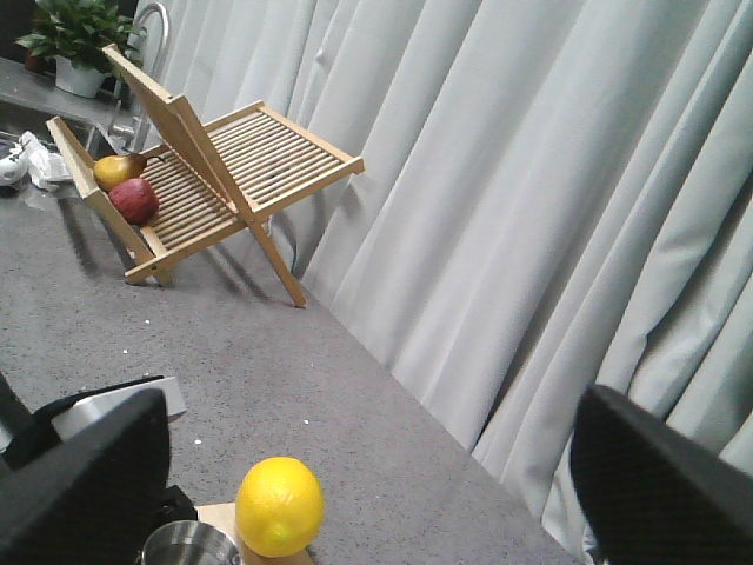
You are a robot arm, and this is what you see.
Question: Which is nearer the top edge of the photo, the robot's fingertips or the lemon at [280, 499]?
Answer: The robot's fingertips are nearer the top of the photo than the lemon at [280, 499].

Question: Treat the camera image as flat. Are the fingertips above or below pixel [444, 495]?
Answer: The fingertips appear above pixel [444, 495] in the camera image.

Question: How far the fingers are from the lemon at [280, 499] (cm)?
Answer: Looks like 32.9 centimetres.

